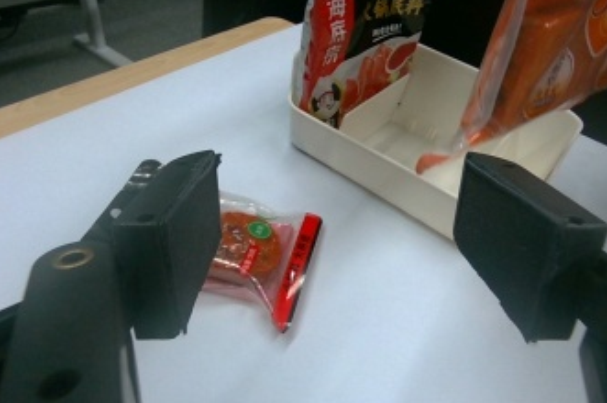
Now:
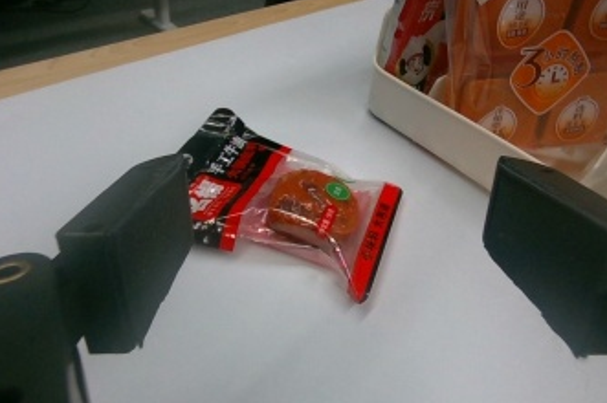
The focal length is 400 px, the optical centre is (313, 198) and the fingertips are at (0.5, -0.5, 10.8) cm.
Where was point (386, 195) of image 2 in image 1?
[306, 226]
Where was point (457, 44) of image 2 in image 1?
[365, 79]
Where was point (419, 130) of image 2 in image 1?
[336, 160]
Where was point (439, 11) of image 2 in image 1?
[341, 54]
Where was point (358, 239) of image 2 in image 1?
[280, 273]
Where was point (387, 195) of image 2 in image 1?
[308, 226]
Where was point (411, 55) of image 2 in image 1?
[321, 94]
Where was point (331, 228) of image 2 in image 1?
[252, 267]
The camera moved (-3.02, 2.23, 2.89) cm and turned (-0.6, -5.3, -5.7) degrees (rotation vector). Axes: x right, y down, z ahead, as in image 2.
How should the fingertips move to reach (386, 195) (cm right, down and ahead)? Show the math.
Same point in image 1: (306, 226)
Lens distortion: small
Without the rotation = (306, 226) rotated by (0.6, 5.3, 5.7) degrees = (340, 223)
Parallax in x = 340 - 386 = -46 px
Pixels from centre = 340 - 313 = 27 px
Depth = (focal length · move right - pixels from centre · move ahead) / parallax = (400 · (-3.02) - 27 · 2.89) / (-46) = (-1208 - 78.03) / (-46) = -1286.03 / (-46) = 28.0 cm
Right of the camera = (x - centre x) · depth / focal length = (386 - 313) · 28.0 / 400 = 5.1 cm
Down from the camera = (y - centre y) · depth / focal length = (195 - 198) · 28.0 / 400 = -0.2 cm
From the fingertips = (right, down, depth) - fingertips = (5.1, -0.2, 28.0) - (0.5, -0.5, 10.8) = (4.6, 0.3, 17.2) cm
Between the fingers? no
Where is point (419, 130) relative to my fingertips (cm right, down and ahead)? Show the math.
Same point in image 1: (336, 160)
Lens distortion: small
Without the rotation = (336, 160) rotated by (0.6, 5.3, 5.7) degrees = (377, 160)
Parallax in x = 377 - 419 = -42 px
Pixels from centre = 377 - 313 = 64 px
Depth = (focal length · move right - pixels from centre · move ahead) / parallax = (400 · (-3.02) - 64 · 2.89) / (-42) = (-1208 - 184.96) / (-42) = -1392.96 / (-42) = 33.2 cm
Right of the camera = (x - centre x) · depth / focal length = (419 - 313) · 33.2 / 400 = 8.8 cm
Down from the camera = (y - centre y) · depth / focal length = (130 - 198) · 33.2 / 400 = -5.6 cm
From the fingertips = (right, down, depth) - fingertips = (8.8, -5.6, 33.2) - (0.5, -0.5, 10.8) = (8.3, -5.1, 22.4) cm
Between the fingers? no
